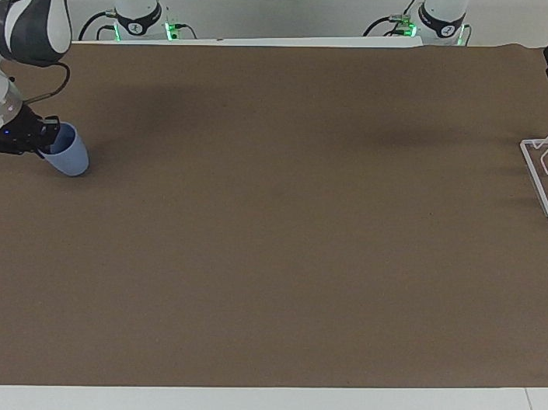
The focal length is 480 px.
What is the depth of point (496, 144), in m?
1.065
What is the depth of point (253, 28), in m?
2.007
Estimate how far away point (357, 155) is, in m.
1.047
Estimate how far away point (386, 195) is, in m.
0.992
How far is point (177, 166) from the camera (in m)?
1.023
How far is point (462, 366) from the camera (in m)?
0.797
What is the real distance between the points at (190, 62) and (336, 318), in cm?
70.5
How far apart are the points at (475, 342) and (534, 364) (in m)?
0.098
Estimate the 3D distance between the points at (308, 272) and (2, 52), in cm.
62.7
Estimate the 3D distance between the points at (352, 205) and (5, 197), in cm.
70.7
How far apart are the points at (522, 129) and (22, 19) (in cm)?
101.4
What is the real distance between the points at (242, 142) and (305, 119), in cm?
15.5
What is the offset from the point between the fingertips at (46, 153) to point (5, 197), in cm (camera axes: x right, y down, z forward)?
-9.2, 9.1, 1.7
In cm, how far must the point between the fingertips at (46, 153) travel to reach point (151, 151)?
20.5
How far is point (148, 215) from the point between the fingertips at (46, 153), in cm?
23.8
